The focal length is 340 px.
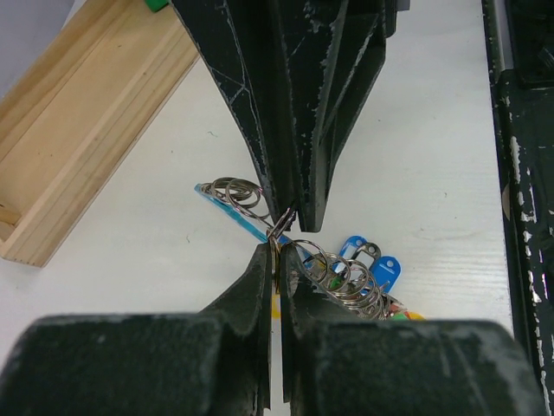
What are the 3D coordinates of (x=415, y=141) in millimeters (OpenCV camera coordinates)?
(133, -65, 335)

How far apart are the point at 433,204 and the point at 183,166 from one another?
0.929 feet

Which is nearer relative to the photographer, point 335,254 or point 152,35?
point 335,254

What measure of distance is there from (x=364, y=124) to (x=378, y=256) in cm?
14.5

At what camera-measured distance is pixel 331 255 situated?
0.976 feet

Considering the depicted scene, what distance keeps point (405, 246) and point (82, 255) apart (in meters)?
0.372

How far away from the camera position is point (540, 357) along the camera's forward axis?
0.243 metres

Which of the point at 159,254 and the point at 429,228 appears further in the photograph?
the point at 159,254

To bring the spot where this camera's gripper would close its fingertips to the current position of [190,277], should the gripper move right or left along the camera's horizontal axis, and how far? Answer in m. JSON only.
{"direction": "left", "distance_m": 0.094}

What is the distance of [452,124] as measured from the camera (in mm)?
331

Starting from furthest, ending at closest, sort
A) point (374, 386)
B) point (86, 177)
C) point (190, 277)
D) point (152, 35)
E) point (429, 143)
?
point (152, 35)
point (86, 177)
point (190, 277)
point (429, 143)
point (374, 386)

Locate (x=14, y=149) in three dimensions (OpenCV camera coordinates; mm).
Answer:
(-420, -91, 523)

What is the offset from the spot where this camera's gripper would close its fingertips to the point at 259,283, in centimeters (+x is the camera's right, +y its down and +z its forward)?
(-0.4, 0.3, -5.2)

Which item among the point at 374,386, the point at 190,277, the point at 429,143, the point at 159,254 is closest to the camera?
the point at 374,386

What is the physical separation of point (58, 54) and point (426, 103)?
1.821ft

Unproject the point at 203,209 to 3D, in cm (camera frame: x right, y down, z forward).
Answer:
(-8.9, 0.2, 38.2)

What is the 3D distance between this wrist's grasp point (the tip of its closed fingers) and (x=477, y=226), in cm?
22.1

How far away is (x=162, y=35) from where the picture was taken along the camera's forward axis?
520 millimetres

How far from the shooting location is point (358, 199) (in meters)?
0.330

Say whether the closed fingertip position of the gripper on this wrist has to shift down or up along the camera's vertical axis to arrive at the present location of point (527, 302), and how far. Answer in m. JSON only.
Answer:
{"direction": "down", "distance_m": 0.054}

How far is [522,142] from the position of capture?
0.302 meters

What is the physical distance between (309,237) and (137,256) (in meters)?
0.202

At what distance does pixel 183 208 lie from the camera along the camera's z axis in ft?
1.280

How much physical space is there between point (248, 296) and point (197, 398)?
5.9 cm

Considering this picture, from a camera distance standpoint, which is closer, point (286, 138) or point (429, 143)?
point (286, 138)

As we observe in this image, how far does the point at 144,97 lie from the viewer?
17.22 inches

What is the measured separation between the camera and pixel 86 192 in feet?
1.394
